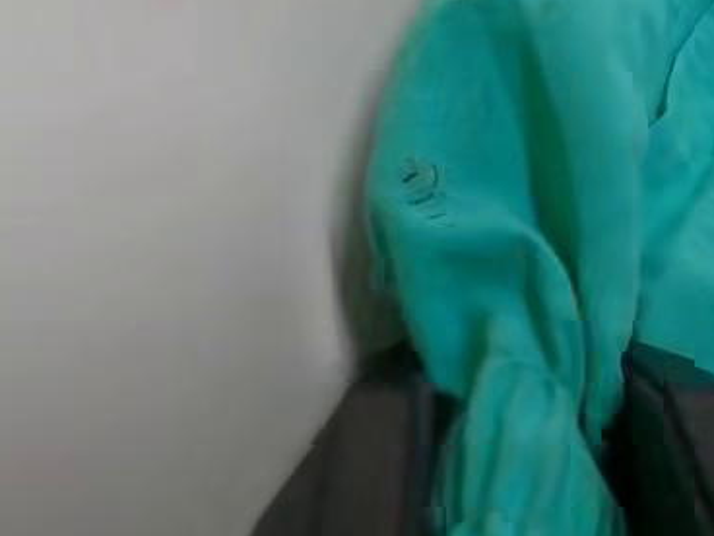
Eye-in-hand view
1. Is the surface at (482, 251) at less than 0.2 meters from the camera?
yep
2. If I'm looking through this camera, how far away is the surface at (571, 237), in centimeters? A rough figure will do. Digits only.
8
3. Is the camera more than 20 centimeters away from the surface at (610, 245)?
nope
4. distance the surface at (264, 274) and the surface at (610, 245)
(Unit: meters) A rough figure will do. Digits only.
0.04
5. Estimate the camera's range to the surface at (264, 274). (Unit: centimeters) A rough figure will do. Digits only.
9
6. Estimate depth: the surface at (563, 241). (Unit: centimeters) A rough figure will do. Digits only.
8
